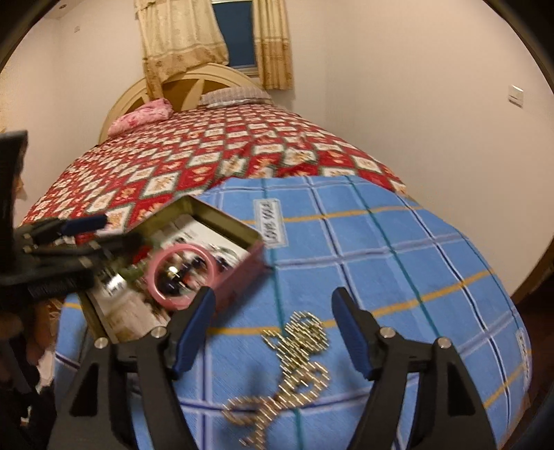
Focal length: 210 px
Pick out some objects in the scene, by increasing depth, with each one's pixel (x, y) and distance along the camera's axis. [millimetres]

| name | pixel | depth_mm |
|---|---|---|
| pink bangle | [174, 303] | 182 |
| red patterned bedspread | [127, 177] | 498 |
| pink pillow | [159, 110] | 1428 |
| striped pillow | [228, 96] | 1512 |
| wooden headboard | [184, 91] | 1625 |

